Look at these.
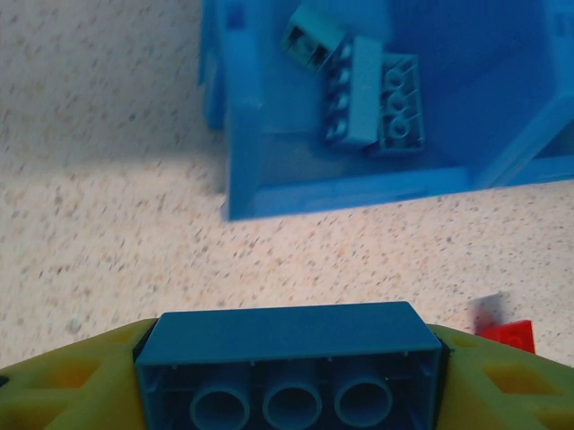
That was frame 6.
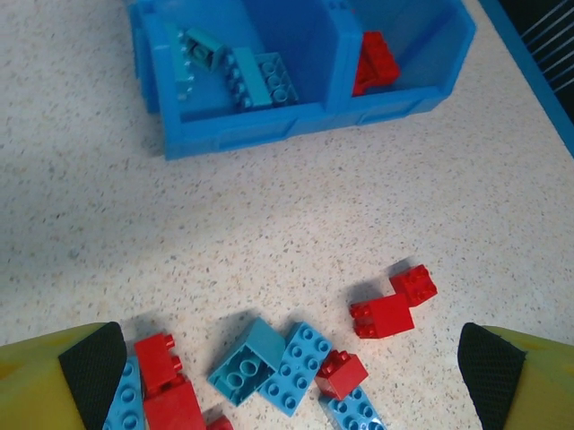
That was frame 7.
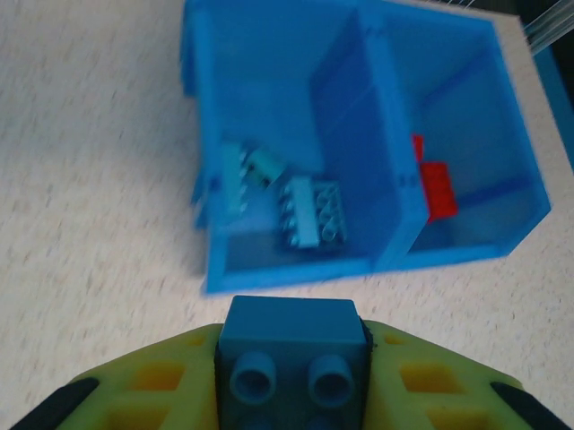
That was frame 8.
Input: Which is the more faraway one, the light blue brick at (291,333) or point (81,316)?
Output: point (81,316)
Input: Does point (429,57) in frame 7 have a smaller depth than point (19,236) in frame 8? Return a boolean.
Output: False
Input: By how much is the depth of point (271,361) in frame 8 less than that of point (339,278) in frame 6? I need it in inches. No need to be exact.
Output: 6
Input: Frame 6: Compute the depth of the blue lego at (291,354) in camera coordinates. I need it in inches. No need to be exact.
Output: 3
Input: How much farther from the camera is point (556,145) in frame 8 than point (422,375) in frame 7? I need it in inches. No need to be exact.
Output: 8
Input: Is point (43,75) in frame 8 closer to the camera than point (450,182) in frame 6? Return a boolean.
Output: False
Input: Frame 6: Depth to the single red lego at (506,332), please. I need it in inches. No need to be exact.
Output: 10
